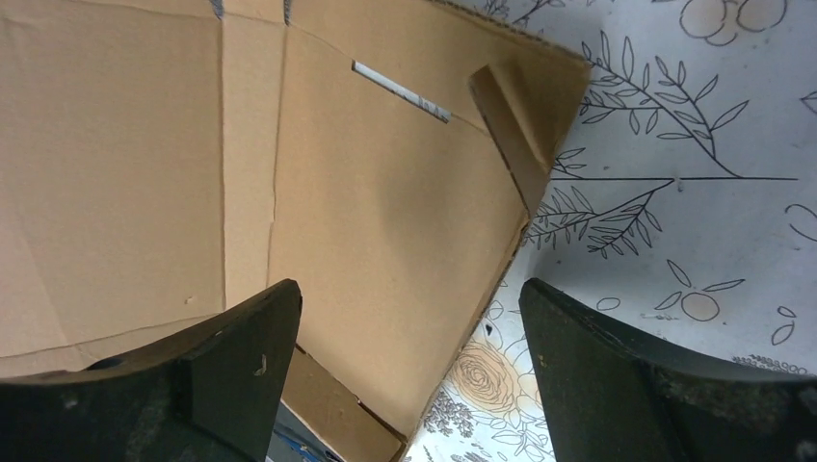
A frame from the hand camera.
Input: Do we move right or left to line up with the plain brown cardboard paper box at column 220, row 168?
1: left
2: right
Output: 1
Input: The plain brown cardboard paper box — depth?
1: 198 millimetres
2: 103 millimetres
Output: 1
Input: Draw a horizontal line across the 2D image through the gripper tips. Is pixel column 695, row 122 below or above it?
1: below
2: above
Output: 2
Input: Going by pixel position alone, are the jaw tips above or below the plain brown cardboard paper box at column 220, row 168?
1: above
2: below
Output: 2
